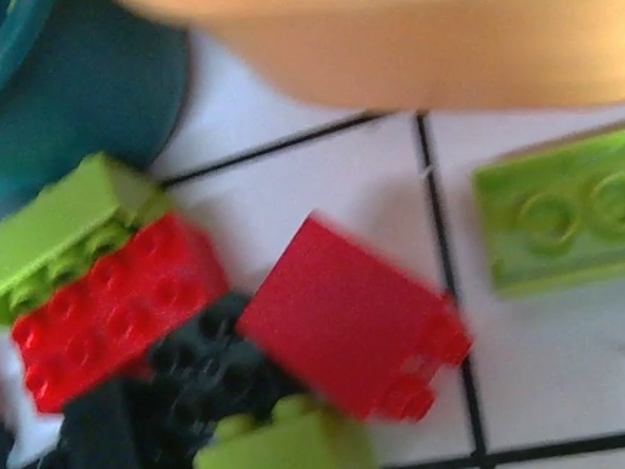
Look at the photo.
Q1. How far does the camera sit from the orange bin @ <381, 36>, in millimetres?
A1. The orange bin @ <381, 36> sits about 110 mm away.

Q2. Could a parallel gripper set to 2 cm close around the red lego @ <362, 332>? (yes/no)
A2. no

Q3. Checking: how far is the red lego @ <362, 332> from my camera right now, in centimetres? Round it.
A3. That's 12 cm.

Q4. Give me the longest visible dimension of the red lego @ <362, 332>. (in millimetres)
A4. close to 45 mm

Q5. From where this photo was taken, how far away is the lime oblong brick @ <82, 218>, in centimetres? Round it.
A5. The camera is 15 cm from the lime oblong brick @ <82, 218>.

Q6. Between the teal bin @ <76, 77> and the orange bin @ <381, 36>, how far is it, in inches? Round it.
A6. roughly 3 in

